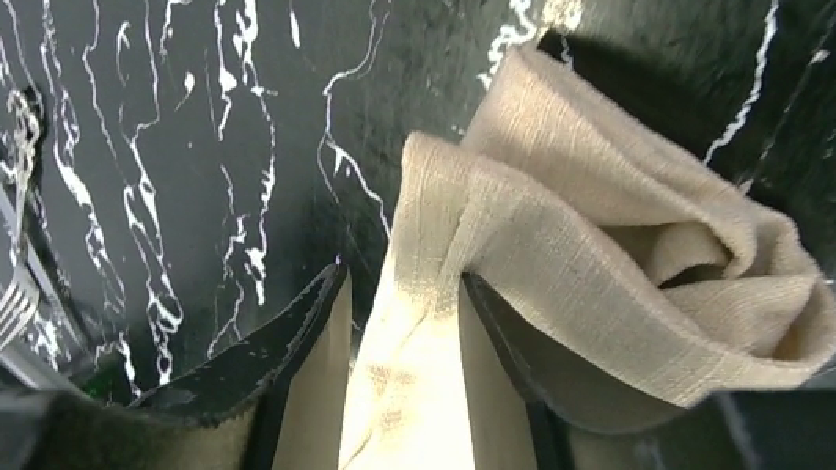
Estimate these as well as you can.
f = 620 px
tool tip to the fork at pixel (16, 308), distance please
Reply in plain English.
The distance from the fingertips to the fork at pixel (16, 308) is 36.5 centimeters.
